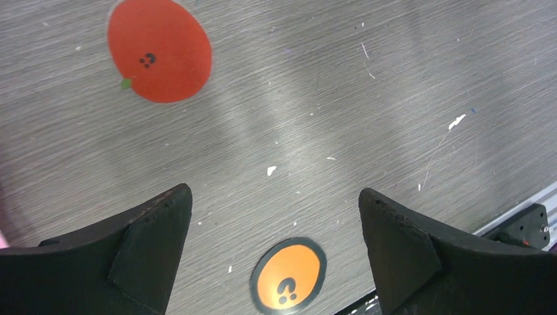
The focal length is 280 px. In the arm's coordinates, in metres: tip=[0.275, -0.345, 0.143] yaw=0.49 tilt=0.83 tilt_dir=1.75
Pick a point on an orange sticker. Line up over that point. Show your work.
Orange sticker: pixel (287, 280)
Where the gripper would land: (233, 166)
Error right in the image ≈ 0.057 m
Error up in the image ≈ -0.125 m
Image right, in the arm's axes = (cos(yaw), sin(yaw)) = (cos(0.49), sin(0.49)) = (0.882, 0.471)
Image up, in the arm's axes = (-sin(yaw), cos(yaw)) = (-0.471, 0.882)
Move = error right × image right + error up × image up = 0.057 × (0.882, 0.471) + (-0.125) × (-0.471, 0.882) = (0.109, -0.083) m
Goal = tip + move = (0.275, -0.345) + (0.109, -0.083) = (0.384, -0.428) m
Distance to move = √(0.109² + (-0.083)²) = 0.137 m
Lined up before the move (within 0.02 m)? 0.137 ≥ 0.02, so no
